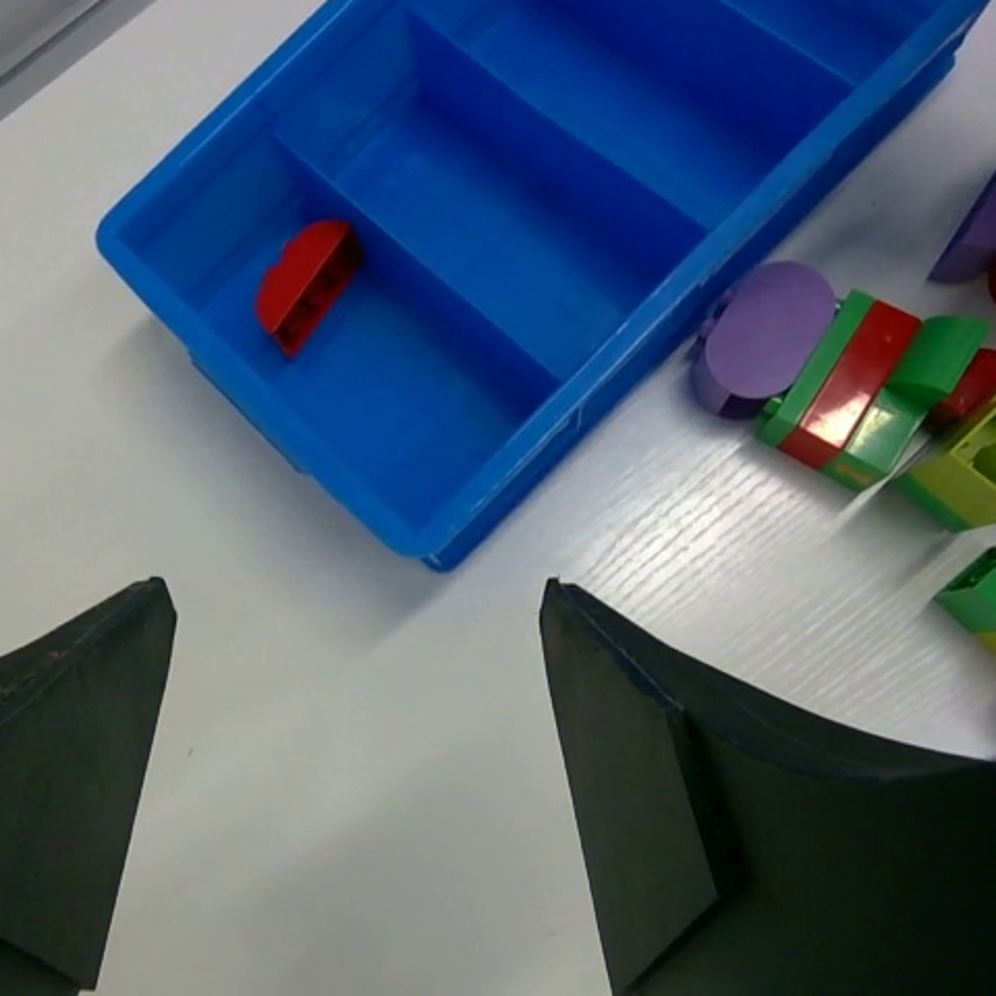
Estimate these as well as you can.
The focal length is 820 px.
Query: Someone behind the camera is looking at the yellow-green lego at <988, 472>. Which way should they turn their head to see the green lego at <781, 416>, right or left?
Result: Left
Query: Relative to the green lego at <781, 416>, does the gripper go away from or toward it when sliding slightly right in the camera's view?
Result: Toward
Query: If the green brick at <891, 424> were reflected across the gripper in the camera view, which side of the gripper would it end up on, left or right?
Result: Left
Query: Sorting the image centre and the green brick at <891, 424> by x ascending, which comes first, the object or the centre?
Result: The centre
